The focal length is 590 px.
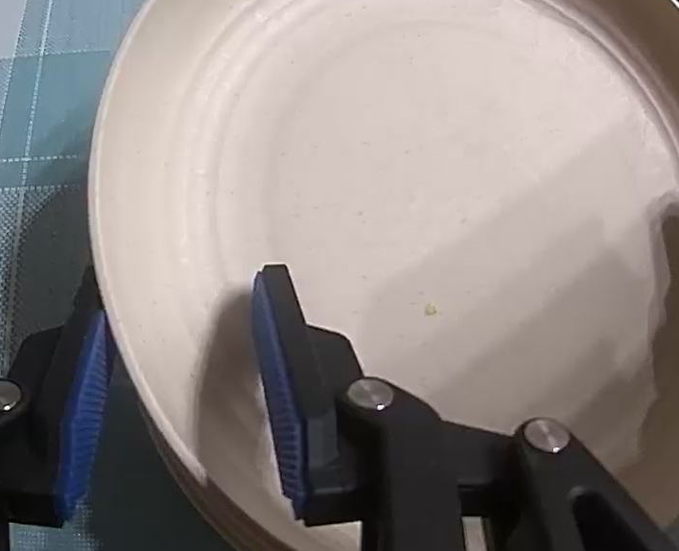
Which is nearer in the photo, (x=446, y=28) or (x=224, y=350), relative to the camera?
(x=224, y=350)

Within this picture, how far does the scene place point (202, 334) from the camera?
5.37 inches

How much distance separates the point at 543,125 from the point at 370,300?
94 mm

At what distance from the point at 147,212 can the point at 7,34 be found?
0.205 meters

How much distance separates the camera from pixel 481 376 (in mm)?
169

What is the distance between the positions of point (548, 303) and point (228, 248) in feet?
0.337

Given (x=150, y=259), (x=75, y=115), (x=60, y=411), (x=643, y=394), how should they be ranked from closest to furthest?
(x=60, y=411) → (x=150, y=259) → (x=643, y=394) → (x=75, y=115)

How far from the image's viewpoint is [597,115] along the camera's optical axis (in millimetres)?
205

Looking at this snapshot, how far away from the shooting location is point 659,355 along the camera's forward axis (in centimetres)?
17.7

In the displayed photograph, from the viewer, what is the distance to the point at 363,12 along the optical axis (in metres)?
0.186

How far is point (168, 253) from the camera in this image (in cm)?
13.8

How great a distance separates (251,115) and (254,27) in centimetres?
3.0

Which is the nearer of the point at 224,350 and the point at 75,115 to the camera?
the point at 224,350

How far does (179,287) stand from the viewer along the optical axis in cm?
13.7

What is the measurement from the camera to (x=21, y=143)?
0.723 ft

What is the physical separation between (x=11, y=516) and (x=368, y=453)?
4.7cm

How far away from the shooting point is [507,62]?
201 mm

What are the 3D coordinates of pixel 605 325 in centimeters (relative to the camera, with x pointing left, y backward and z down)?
(-8.9, -18.0, 2.1)

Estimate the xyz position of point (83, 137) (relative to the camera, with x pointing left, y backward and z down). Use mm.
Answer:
(109, -228, -58)

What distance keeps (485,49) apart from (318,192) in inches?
3.47

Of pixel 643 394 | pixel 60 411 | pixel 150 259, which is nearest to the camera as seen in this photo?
pixel 60 411

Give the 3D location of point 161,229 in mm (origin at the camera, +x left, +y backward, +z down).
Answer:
(43, -138, -11)

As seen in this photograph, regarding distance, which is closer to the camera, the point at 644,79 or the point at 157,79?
the point at 157,79
